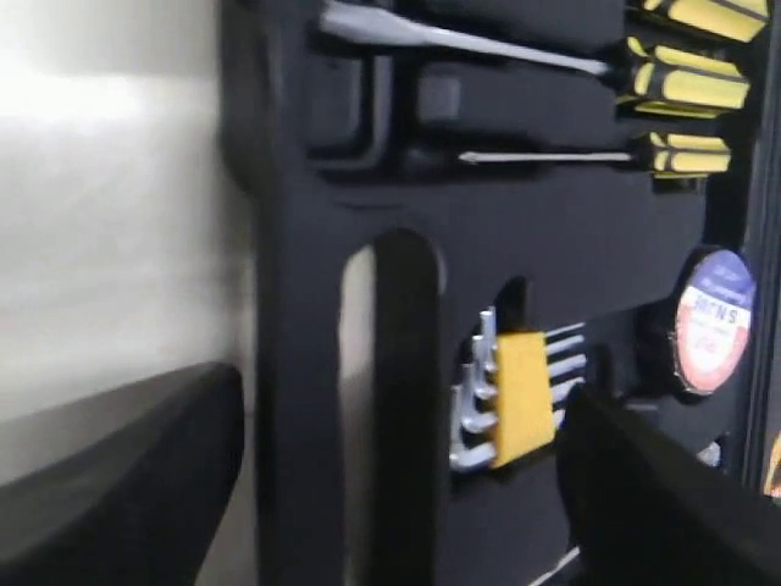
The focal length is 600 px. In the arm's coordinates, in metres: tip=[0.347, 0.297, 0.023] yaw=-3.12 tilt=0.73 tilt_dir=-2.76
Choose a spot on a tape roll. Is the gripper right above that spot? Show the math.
Tape roll: at (714, 319)
Where the gripper would land: (332, 407)
Error right in the picture ~ 0.144 m
Error up in the picture ~ 0.008 m
Picture right, in the arm's axes = (cos(yaw), sin(yaw)) = (cos(-3.12), sin(-3.12)) = (-1.000, -0.022)
Picture up, in the arm's axes = (-sin(yaw), cos(yaw)) = (0.022, -1.000)
Move = error right * picture right + error up * picture up = 0.144 * (-1.000, -0.022) + 0.008 * (0.022, -1.000) = (-0.144, -0.011) m
Goal = tip + move = (0.347, 0.297) + (-0.144, -0.011) = (0.203, 0.286) m
Length of the move = sqrt((-0.144)**2 + (-0.011)**2) = 0.144 m
Lined up (within 0.02 m)? 0.144 >= 0.02, so no
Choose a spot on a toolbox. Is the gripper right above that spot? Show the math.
Toolbox: at (293, 366)
Where the gripper would land: (332, 407)
Error right in the picture ~ -0.022 m
Error up in the picture ~ 0.017 m
Picture right, in the arm's axes = (cos(yaw), sin(yaw)) = (cos(-3.12), sin(-3.12)) = (-1.000, -0.022)
Picture up, in the arm's axes = (-sin(yaw), cos(yaw)) = (0.022, -1.000)
Move = error right * picture right + error up * picture up = -0.022 * (-1.000, -0.022) + 0.017 * (0.022, -1.000) = (0.022, -0.017) m
Goal = tip + move = (0.347, 0.297) + (0.022, -0.017) = (0.369, 0.280) m
Length of the move = sqrt(0.022**2 + (-0.017)**2) = 0.028 m
Lined up (within 0.02 m)? 0.028 >= 0.02, so no
